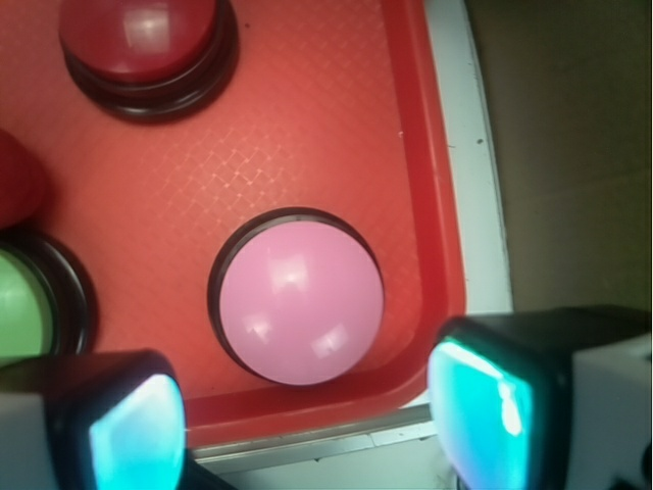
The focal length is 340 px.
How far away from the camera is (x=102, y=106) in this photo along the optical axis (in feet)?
0.54

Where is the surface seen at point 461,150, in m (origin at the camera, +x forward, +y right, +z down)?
(0.199, 0.091, -0.060)

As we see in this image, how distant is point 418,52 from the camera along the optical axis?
17.4 centimetres

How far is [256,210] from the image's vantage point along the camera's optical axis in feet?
0.58

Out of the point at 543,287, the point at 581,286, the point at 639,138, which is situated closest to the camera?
the point at 639,138

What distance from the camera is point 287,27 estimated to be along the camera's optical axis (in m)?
0.18

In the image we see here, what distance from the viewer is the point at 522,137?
0.589 feet

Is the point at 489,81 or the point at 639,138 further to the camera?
the point at 489,81

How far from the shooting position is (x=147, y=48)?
0.14 meters

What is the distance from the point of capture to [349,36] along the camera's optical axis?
7.23 inches

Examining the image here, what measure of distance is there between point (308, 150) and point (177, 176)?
70 mm

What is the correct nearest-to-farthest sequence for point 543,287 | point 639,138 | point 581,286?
point 639,138 < point 581,286 < point 543,287

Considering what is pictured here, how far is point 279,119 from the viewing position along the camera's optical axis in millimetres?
178

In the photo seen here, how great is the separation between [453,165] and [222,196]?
0.442 feet

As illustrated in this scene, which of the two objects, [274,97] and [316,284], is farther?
[274,97]

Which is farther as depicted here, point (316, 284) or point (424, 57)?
point (424, 57)

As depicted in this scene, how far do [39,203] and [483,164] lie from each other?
0.25 metres

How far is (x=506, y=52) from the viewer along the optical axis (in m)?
0.18

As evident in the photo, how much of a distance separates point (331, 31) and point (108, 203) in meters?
0.15

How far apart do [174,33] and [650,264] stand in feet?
0.72

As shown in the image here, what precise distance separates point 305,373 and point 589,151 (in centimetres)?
16.1

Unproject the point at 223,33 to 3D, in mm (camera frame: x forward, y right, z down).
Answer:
(156, -41, -104)

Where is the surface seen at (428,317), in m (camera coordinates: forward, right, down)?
(0.184, 0.065, 0.038)
